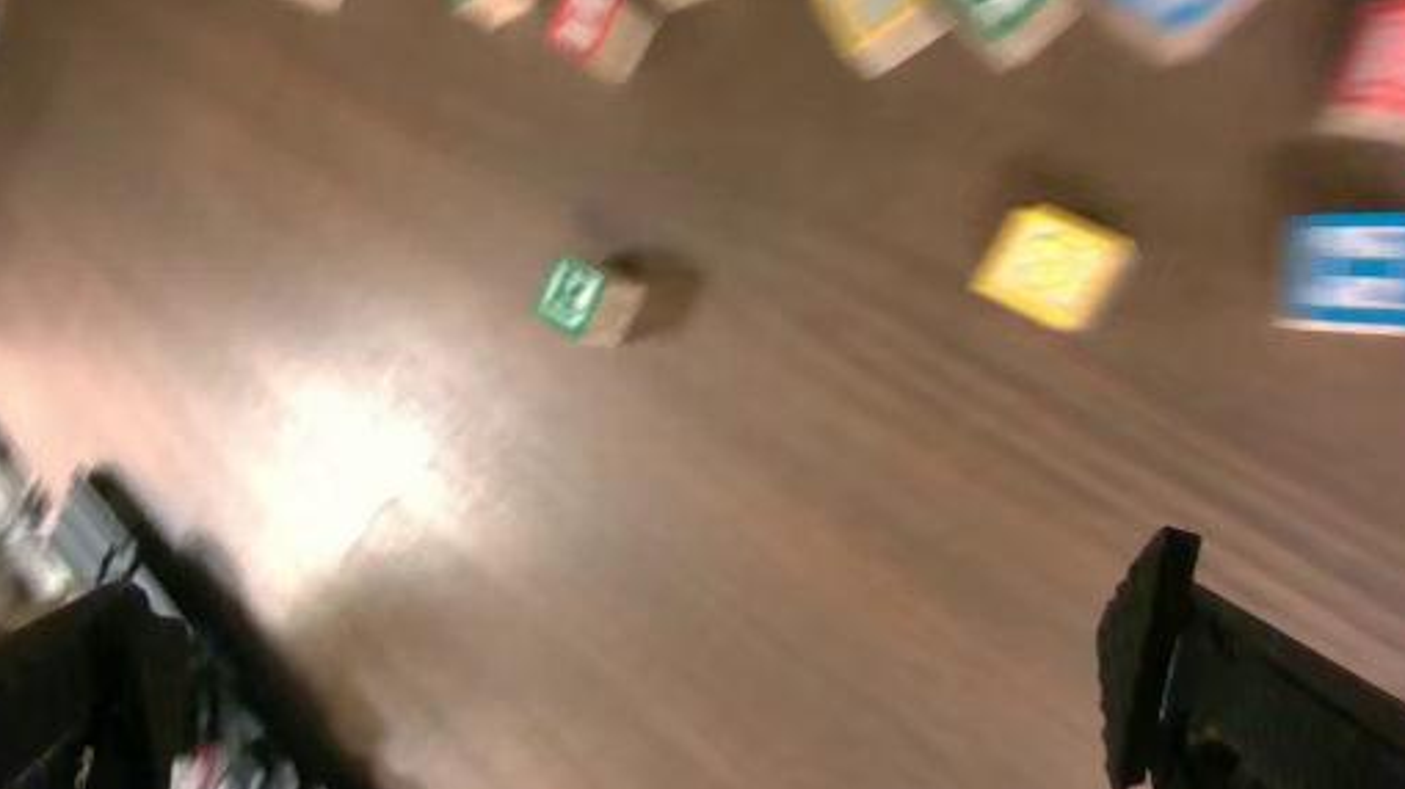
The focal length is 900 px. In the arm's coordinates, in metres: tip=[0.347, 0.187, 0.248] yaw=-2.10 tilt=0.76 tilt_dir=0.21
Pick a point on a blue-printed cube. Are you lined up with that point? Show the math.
Blue-printed cube: pixel (1381, 268)
Spot straight below the gripper: (1001, 478)
Gap right in the image ~ 0.101 m
Gap up in the image ~ 0.061 m
Image right, in the arm's axes = (cos(yaw), sin(yaw)) = (cos(-2.10), sin(-2.10)) = (-0.505, -0.863)
Image up, in the arm's axes = (-sin(yaw), cos(yaw)) = (0.863, -0.505)
Move = gap right * image right + gap up * image up = 0.101 * (-0.505, -0.863) + 0.061 * (0.863, -0.505) = (0.002, -0.118) m
Goal = tip + move = (0.347, 0.187) + (0.002, -0.118) = (0.349, 0.069) m
Length of the move = sqrt(0.002**2 + (-0.118)**2) = 0.118 m
Lined up (within 0.02 m)? 0.118 >= 0.02, so no
